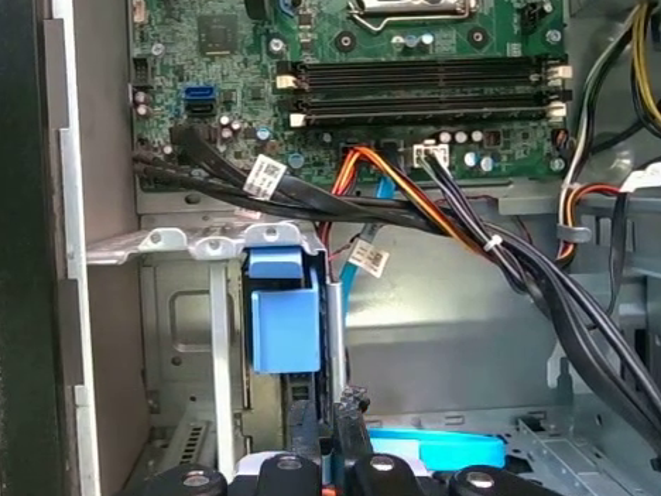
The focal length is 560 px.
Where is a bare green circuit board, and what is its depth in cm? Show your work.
Location: (195, 33)
Opposite edges: (133, 22), (562, 22)
Apparent size = 562 - 133 = 429 px
True size ≈ 24.3 cm
Distance = focal length · true size / apparent size = 560 · 24.3 / 429 = 31.7 cm
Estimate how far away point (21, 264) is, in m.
0.16
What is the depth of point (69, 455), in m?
0.16
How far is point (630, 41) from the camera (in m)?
0.32
